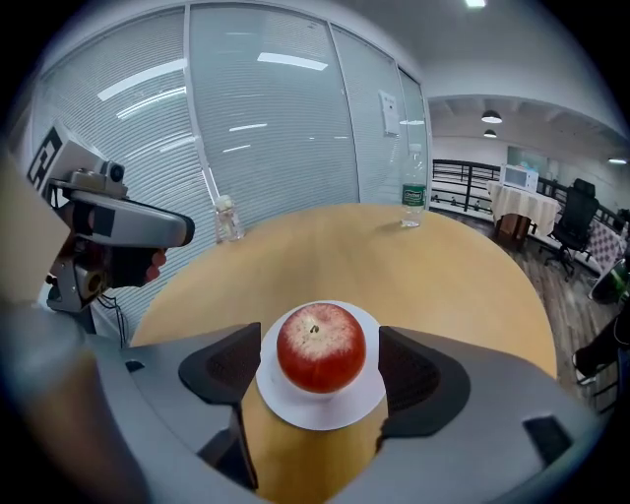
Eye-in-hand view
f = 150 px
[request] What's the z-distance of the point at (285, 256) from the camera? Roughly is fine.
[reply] 0.37 m
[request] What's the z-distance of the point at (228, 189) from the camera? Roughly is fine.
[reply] 0.68 m
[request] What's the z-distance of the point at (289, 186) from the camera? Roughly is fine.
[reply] 0.87 m
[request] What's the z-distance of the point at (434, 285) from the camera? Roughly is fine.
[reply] 0.20 m
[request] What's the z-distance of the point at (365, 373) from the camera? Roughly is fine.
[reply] 0.11 m
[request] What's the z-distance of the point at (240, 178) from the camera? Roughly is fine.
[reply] 0.70 m
